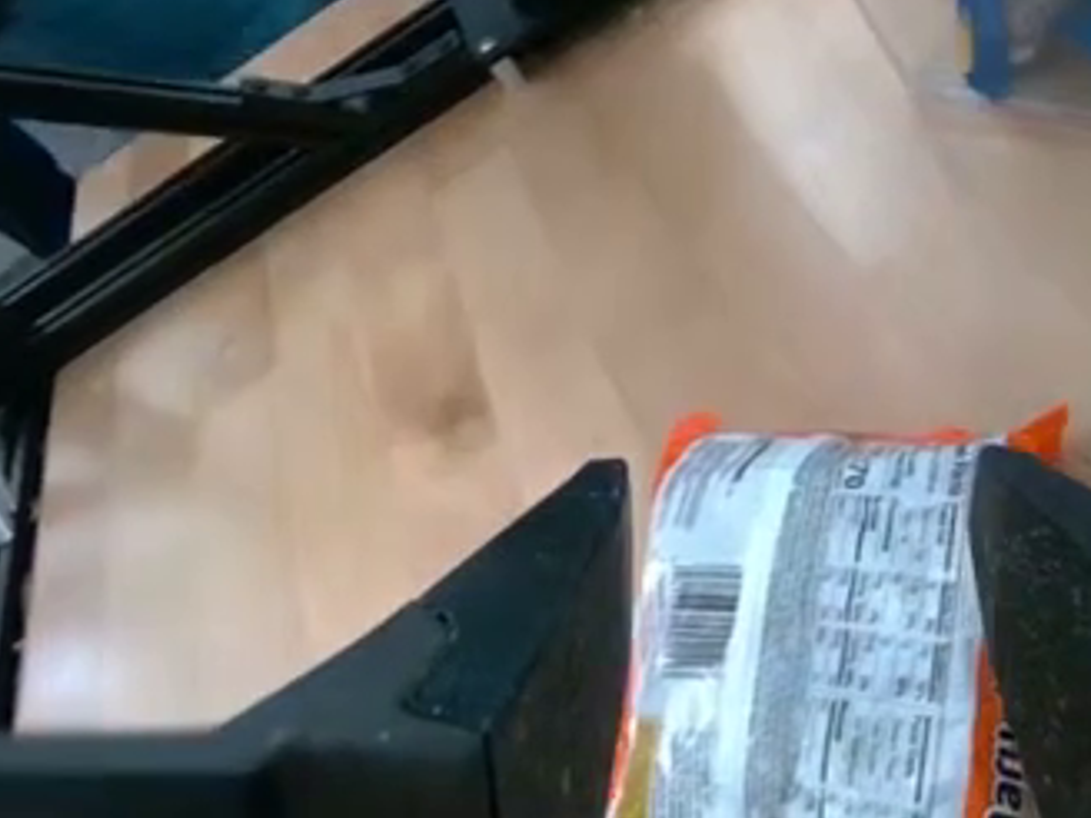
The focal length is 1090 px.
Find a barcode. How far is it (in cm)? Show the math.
Pixel: (706, 583)
Edges: (696, 669), (706, 566)
Span in pixels = √((706 − 696)² + (669 − 566)²) = 103 px
Actual span ≈ 2.6 cm
Distance from the camera = focal length × actual span / span in pixels = 1090 × 2.6 / 103 = 27.5 cm
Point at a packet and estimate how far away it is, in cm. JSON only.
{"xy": [816, 809], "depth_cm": 24.9}
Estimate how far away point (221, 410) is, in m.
0.49
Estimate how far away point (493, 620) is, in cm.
7.1
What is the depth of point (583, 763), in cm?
8.3
